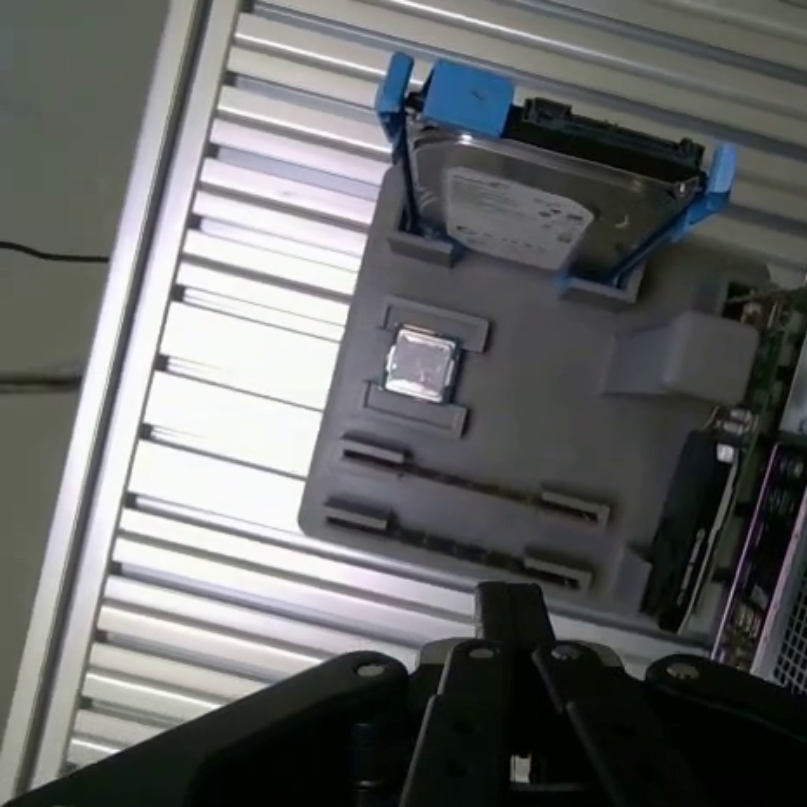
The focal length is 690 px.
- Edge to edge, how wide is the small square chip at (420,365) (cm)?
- 4 cm
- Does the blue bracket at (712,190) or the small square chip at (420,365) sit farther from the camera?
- the small square chip
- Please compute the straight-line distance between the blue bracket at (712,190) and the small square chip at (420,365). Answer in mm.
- 180 mm
